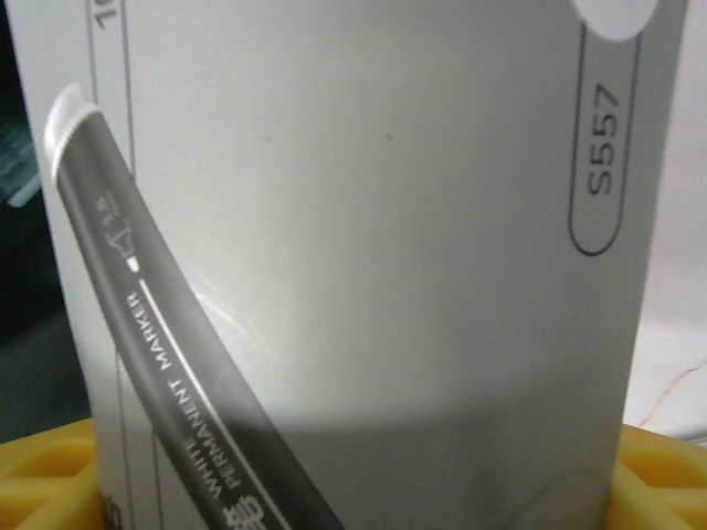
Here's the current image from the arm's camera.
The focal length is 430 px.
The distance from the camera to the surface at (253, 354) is 49 mm.
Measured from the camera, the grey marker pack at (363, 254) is 46 mm away.
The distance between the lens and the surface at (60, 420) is 339 mm.
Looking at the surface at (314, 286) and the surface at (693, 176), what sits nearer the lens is the surface at (314, 286).
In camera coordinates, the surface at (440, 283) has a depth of 48 mm.
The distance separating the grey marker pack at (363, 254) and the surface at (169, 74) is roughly 28 mm.
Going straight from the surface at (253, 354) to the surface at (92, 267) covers 23 mm.
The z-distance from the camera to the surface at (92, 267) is 52 mm.
